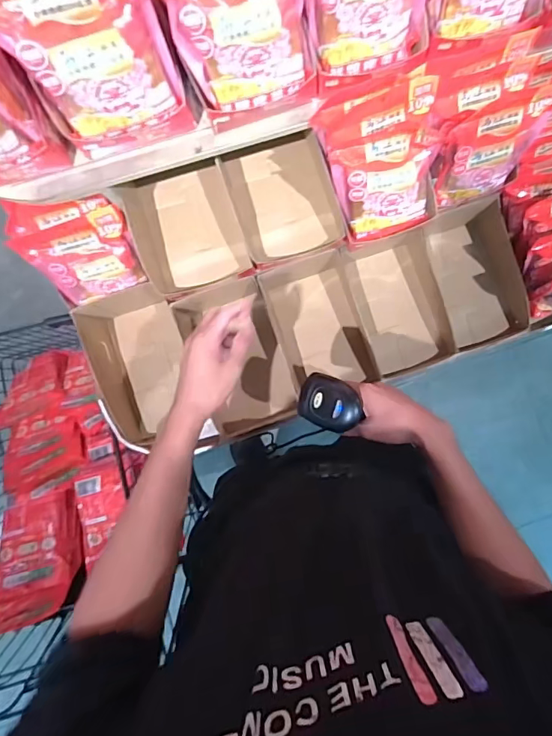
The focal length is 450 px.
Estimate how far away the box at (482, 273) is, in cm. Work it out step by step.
Edges: (457, 207), (496, 340)
Real size ≈ 26.7 cm
Apparent size = sqrt((496 - 457)^2 + (340 - 207)^2) = 139 px
Distance = focal length * real size / apparent size = 450 * 26.7 / 139 = 86.4 cm
